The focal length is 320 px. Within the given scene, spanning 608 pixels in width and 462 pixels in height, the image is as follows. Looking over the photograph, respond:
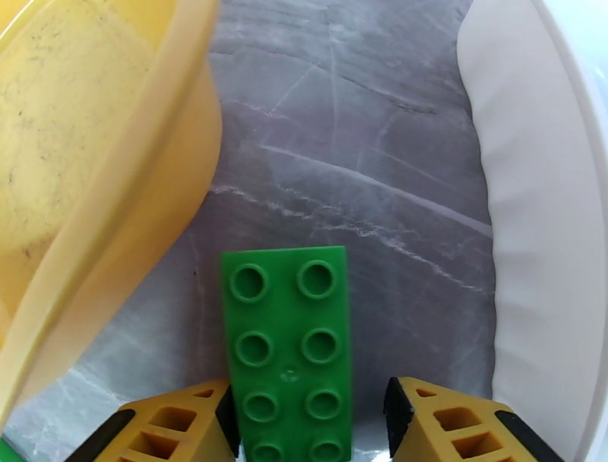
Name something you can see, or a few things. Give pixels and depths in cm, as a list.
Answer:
- green brick (289, 349): 7.3 cm
- white tray (531, 189): 6.7 cm
- yellow tray (92, 151): 9.2 cm

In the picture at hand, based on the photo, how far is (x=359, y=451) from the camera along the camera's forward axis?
9.2cm

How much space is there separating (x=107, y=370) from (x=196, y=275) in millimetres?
54

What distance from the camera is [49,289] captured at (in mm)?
30

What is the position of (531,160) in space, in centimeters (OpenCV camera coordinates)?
(5.6, -1.8, 6.5)

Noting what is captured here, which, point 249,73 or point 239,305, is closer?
point 239,305

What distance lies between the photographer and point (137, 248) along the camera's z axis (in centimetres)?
6.2

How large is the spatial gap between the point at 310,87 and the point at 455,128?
0.176 ft

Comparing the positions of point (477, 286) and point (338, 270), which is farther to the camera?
point (477, 286)

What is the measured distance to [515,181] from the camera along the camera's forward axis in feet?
0.247

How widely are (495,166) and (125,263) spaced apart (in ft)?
0.350

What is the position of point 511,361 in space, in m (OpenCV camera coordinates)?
(0.063, 0.040, 0.079)

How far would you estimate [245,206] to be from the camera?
0.317 feet

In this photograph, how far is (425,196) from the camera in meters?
0.100

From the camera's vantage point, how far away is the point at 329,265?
0.245ft

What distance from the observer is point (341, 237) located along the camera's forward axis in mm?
97

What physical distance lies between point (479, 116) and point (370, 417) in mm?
109
